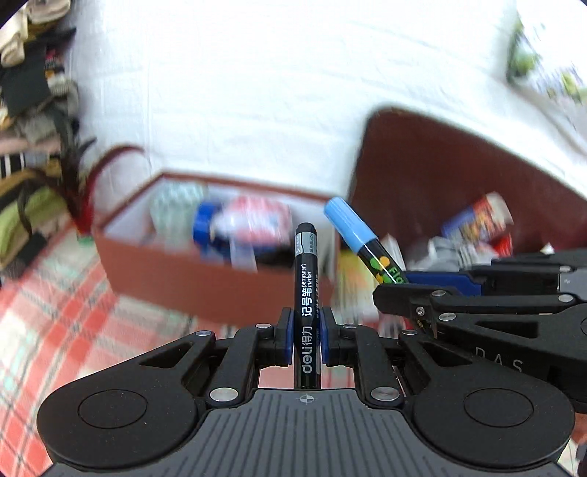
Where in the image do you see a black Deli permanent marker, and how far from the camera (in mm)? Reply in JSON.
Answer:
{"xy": [306, 286], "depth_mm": 153}

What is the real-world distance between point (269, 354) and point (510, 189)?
408 mm

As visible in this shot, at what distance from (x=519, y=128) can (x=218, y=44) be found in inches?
17.05

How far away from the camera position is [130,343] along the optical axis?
262mm

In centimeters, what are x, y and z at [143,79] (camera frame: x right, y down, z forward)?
(-23.8, -25.2, 29.8)

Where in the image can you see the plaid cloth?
(55, 323)

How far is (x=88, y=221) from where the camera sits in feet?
1.140

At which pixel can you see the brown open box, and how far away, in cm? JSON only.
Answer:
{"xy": [206, 282], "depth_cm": 26.1}

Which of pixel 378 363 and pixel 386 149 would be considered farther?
pixel 386 149

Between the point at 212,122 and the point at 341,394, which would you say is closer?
the point at 341,394

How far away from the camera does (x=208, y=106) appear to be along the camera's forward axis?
325 mm

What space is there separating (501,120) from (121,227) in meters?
0.544

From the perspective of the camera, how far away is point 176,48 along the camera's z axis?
0.270 metres

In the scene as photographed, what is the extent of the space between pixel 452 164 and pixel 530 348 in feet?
1.047

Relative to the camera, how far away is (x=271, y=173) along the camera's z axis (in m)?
0.382

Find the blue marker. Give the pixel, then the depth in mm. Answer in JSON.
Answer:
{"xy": [361, 241], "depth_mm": 170}

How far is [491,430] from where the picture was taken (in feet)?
0.127

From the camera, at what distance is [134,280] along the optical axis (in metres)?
0.281

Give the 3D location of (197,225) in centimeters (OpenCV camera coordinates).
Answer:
(-12.5, -2.8, 30.4)

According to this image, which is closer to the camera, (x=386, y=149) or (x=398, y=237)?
(x=386, y=149)

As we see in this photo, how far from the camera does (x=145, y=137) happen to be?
0.356m
